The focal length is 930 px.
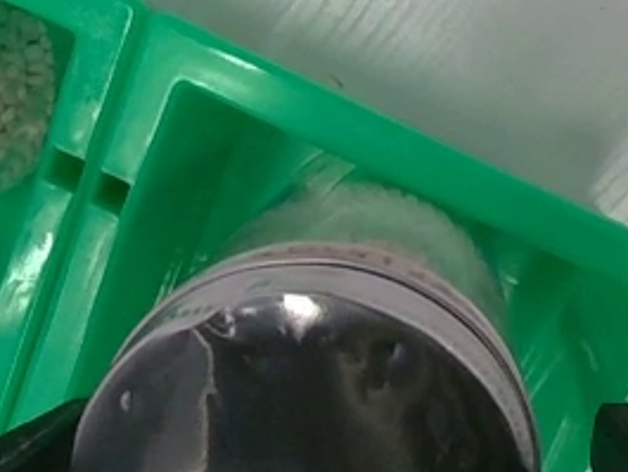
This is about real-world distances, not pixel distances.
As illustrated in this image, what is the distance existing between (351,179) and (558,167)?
0.289ft

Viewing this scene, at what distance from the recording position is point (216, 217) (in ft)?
0.829

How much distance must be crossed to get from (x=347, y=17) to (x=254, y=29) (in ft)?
0.080

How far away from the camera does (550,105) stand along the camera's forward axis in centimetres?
24.1

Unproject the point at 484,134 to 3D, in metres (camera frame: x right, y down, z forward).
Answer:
(0.045, -0.027, 0.245)

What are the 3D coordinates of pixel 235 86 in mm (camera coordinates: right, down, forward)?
(-14, -27, 174)

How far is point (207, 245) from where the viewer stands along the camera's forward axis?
25.5 centimetres

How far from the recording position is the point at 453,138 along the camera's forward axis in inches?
9.73

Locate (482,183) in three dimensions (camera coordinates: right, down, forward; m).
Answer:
(0.031, -0.010, 0.171)

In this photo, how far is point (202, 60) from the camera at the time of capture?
0.174 m

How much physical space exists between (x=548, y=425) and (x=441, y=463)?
110 mm

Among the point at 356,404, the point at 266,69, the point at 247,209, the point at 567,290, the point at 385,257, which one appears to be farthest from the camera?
the point at 247,209

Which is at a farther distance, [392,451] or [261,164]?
[261,164]

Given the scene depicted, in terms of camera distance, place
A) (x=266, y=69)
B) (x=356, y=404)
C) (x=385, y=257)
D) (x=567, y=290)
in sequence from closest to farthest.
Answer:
(x=356, y=404)
(x=385, y=257)
(x=266, y=69)
(x=567, y=290)

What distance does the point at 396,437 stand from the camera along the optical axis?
10.7 centimetres

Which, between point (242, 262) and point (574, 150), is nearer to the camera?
point (242, 262)

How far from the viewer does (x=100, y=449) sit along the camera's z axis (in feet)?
0.373

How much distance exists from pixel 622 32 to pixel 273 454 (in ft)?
0.556

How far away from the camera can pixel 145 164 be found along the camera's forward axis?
180mm

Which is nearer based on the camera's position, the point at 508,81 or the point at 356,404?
the point at 356,404

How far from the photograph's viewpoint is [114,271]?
0.190 m

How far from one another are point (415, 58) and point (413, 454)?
15.5 centimetres

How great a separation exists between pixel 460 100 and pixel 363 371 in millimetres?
150
